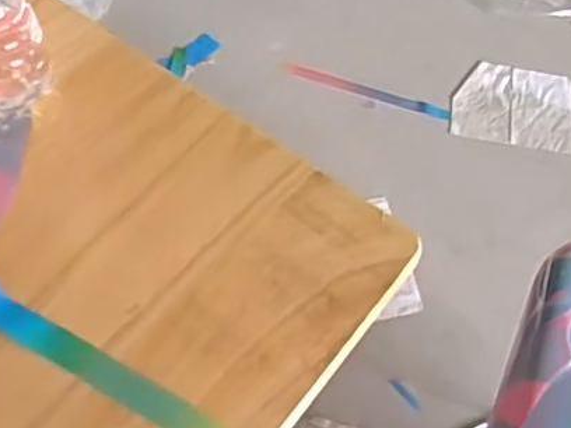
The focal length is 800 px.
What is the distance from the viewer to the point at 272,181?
1.879 feet

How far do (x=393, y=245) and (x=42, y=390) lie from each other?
23.4cm

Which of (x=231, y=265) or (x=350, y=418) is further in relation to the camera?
(x=350, y=418)

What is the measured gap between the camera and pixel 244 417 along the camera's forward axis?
1.611 ft

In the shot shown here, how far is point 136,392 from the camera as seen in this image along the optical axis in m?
0.499

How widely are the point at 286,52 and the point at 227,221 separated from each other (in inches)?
29.74

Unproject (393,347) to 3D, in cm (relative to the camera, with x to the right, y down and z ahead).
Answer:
(14.0, 17.0, 103.2)

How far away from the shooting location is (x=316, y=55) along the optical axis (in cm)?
125.9

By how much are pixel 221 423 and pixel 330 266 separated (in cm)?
12.3

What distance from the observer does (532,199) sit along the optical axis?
3.555 feet

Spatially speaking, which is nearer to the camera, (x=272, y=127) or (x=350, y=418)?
(x=350, y=418)

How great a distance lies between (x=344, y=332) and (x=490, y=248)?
0.615m

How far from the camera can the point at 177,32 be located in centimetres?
127.3

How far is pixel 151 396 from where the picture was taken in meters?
0.496

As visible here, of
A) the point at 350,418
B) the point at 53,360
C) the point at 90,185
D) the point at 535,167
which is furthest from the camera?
the point at 535,167

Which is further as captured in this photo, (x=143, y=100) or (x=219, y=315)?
(x=143, y=100)

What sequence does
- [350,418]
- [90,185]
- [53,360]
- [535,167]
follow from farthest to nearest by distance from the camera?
1. [535,167]
2. [350,418]
3. [90,185]
4. [53,360]

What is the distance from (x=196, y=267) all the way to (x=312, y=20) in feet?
2.697

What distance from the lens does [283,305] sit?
1.738 ft

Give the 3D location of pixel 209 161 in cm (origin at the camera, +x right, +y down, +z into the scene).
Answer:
(-5.2, -3.8, 57.9)

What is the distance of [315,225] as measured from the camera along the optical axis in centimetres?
56.3

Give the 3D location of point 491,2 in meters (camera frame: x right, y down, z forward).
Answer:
(0.354, -0.363, 1.324)

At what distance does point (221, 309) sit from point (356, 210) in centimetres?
11.6
